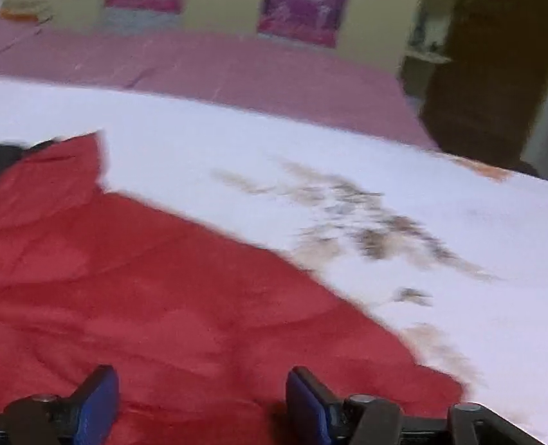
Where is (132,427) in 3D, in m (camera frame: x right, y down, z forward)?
(-0.048, 0.072, 0.152)

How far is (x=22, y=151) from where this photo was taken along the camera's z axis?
27.7 cm

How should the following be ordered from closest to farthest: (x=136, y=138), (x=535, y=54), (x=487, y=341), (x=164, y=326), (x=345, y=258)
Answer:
1. (x=164, y=326)
2. (x=487, y=341)
3. (x=345, y=258)
4. (x=136, y=138)
5. (x=535, y=54)

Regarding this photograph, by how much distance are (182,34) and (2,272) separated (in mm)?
1632

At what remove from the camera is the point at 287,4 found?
203.7 cm

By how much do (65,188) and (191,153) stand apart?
0.134 meters

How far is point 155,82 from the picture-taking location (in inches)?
46.52

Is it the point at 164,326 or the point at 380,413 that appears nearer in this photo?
the point at 380,413

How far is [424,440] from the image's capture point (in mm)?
90

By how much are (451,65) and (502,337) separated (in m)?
2.677

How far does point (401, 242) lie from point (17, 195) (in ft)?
0.807

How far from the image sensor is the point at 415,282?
0.290 metres

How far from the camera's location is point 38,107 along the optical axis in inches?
14.84

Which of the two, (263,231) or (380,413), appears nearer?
(380,413)

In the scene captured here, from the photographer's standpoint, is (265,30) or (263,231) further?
(265,30)

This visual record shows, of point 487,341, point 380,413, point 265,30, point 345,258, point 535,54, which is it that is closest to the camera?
point 380,413

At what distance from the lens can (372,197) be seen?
373 millimetres

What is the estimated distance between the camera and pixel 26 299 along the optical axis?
18.0cm

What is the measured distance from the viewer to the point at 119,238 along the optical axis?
0.232 m

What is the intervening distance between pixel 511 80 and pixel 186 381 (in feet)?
9.944

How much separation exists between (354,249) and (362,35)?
2055mm

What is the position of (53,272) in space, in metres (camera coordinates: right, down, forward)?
(-0.099, 0.022, 0.199)

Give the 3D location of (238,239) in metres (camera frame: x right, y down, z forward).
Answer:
(-0.021, 0.010, 0.286)
